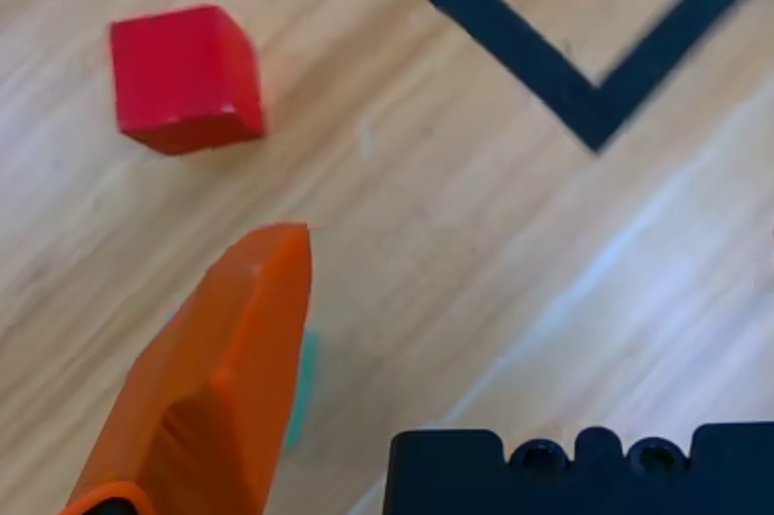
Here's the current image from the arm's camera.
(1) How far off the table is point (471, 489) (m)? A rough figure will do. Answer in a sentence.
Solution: It's 0.22 meters up.
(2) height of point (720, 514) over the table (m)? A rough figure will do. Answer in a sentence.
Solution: It's 0.22 meters up.
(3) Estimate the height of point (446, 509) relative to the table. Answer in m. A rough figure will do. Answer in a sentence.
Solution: Its height is 0.22 meters.
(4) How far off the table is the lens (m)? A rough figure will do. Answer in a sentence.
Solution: It's 0.30 meters up.
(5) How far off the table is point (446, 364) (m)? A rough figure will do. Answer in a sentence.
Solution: Its height is 0.00 meters.
